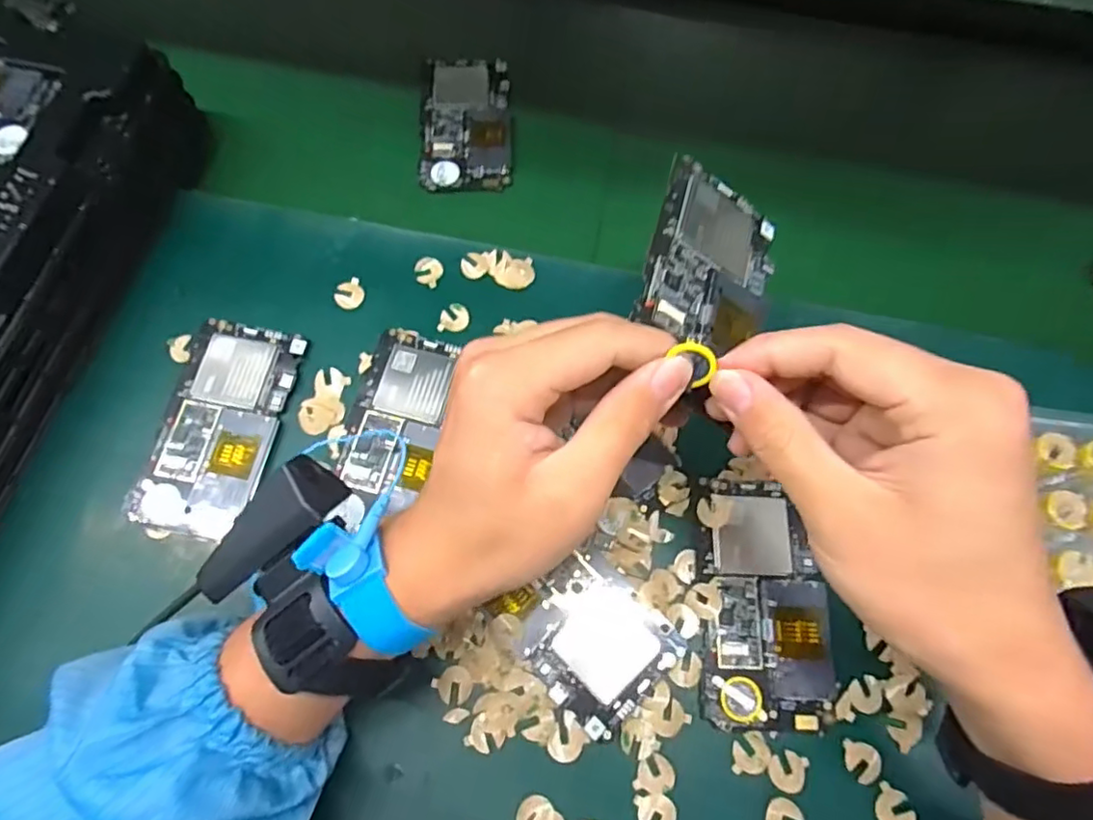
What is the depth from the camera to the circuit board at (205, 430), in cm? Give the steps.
Edges: (258, 327), (174, 533)
Actual size across the line of sight ≈ 12.9 cm
Size in pixels = sqrt((258 - 174)^2 + (533 - 327)^2) = 222 px
Focal length ≈ 600 px
Distance from the camera = focal length * actual size / size in pixels = 600 * 12.9 / 222 = 34.9 cm
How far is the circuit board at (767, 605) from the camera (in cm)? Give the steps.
Edges: (765, 482), (770, 731)
Actual size across the line of sight ≈ 13.1 cm
Size in pixels = sqrt((770 - 765)^2 + (731 - 482)^2) = 249 px
Distance from the camera = focal length * actual size / size in pixels = 600 * 13.1 / 249 = 31.6 cm
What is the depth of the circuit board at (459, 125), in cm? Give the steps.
Edges: (465, 60), (465, 190)
Actual size across the line of sight ≈ 9.7 cm
Size in pixels = 190 - 60 = 130 px
Distance from the camera = focal length * actual size / size in pixels = 600 * 9.7 / 130 = 44.8 cm
